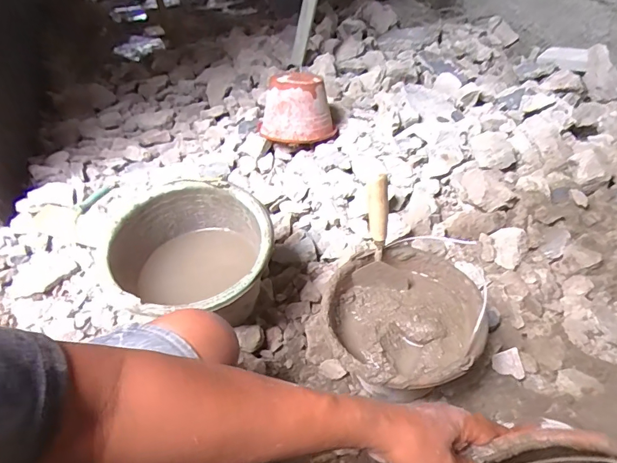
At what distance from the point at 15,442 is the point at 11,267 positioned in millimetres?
926

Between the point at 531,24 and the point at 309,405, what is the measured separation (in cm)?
242.1

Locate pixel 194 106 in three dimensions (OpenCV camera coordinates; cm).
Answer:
(-46.6, -51.4, 179.1)

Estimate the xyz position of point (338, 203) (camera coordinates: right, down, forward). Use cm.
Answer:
(8.2, -7.6, 113.0)

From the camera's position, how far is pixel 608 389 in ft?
2.20

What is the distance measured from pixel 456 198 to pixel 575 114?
736 millimetres

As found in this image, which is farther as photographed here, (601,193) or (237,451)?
(601,193)

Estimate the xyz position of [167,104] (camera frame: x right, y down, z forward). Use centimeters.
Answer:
(-58.9, -53.5, 184.0)

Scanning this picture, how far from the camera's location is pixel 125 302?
66.3 cm

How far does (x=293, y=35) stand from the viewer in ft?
6.49

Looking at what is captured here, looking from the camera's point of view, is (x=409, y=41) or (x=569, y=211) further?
(x=409, y=41)

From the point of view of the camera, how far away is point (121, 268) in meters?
0.78

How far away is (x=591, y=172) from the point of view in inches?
44.15

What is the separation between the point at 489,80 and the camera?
1.81 metres

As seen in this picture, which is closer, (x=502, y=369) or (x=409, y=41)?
(x=502, y=369)

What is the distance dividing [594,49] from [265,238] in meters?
1.63

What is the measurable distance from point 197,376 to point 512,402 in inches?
22.17

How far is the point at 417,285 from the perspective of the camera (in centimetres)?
71.2

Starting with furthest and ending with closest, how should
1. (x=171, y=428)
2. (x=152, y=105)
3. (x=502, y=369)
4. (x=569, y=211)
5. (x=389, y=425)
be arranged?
(x=152, y=105)
(x=569, y=211)
(x=502, y=369)
(x=389, y=425)
(x=171, y=428)

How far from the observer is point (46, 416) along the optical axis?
27.3 cm

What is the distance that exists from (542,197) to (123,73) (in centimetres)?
214.4

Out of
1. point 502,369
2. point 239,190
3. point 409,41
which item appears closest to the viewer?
point 502,369

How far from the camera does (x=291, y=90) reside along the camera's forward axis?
1.26m
